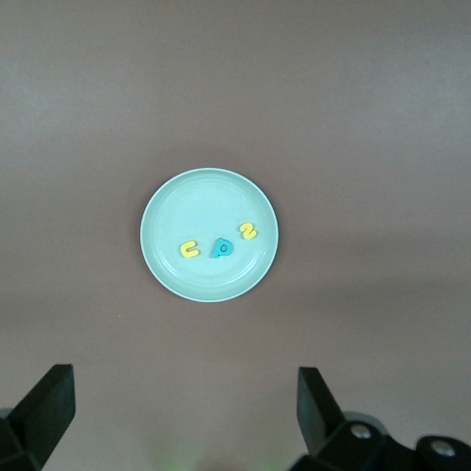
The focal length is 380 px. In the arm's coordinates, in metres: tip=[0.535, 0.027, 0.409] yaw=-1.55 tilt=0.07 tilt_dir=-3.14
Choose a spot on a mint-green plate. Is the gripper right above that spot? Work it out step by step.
Mint-green plate: pixel (202, 206)
Where the gripper would land: (204, 226)
Error right in the picture ≈ -0.002 m
Error up in the picture ≈ 0.030 m
Picture right, in the arm's axes = (cos(yaw), sin(yaw)) = (cos(-1.55), sin(-1.55)) = (0.021, -1.000)
Picture up, in the arm's axes = (-sin(yaw), cos(yaw)) = (1.000, 0.021)
Move = error right · picture right + error up · picture up = -0.002 · (0.021, -1.000) + 0.030 · (1.000, 0.021) = (0.030, 0.003) m
Goal = tip + move = (0.535, 0.027) + (0.030, 0.003) = (0.565, 0.030) m
Length of the move = √(0.030² + 0.003²) = 0.030 m
Lined up (within 0.02 m)? 0.030 ≥ 0.02, so no
